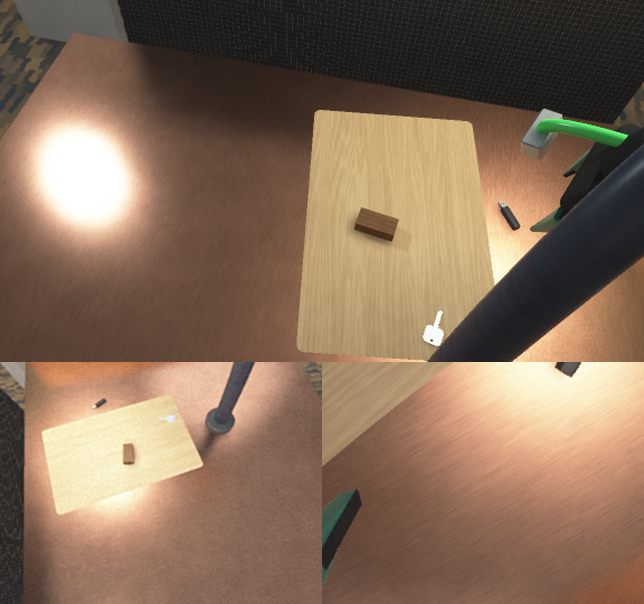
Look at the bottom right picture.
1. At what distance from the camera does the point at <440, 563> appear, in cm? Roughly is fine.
31 cm
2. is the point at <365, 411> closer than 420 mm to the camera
Yes
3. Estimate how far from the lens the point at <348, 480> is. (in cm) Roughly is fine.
29 cm
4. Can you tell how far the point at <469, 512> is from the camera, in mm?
305 mm
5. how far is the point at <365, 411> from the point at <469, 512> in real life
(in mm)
96 mm
